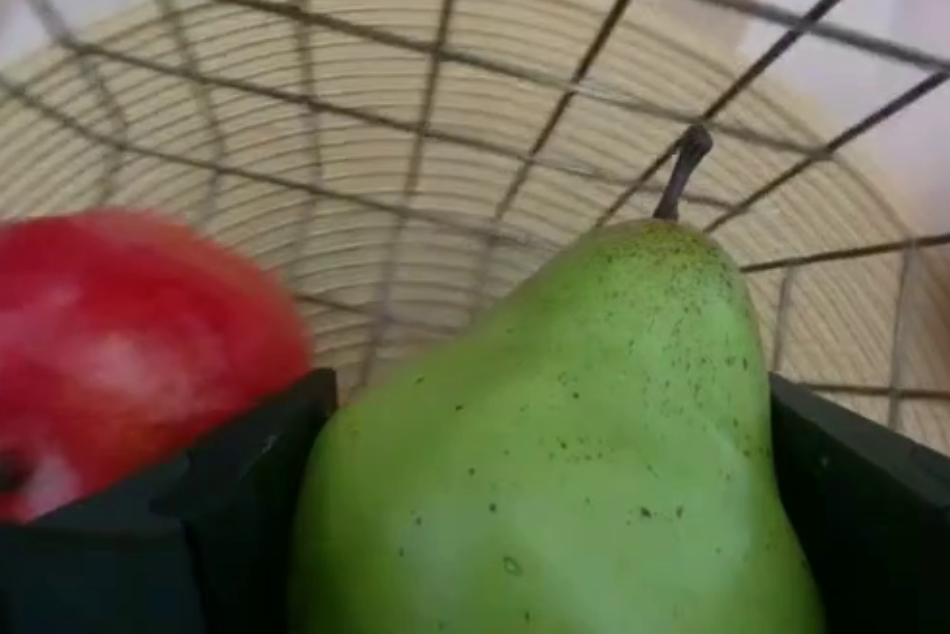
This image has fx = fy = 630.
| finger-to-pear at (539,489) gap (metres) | 0.05 |
